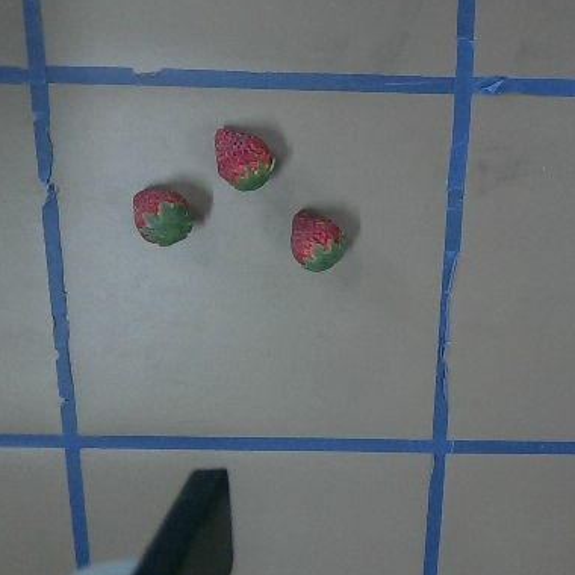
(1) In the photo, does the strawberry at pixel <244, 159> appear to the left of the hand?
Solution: yes
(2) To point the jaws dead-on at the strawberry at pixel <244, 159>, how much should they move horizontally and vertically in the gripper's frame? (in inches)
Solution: left: 3.7 inches, up: 2.8 inches
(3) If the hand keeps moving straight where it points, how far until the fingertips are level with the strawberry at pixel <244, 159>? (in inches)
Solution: approximately 9.2 inches
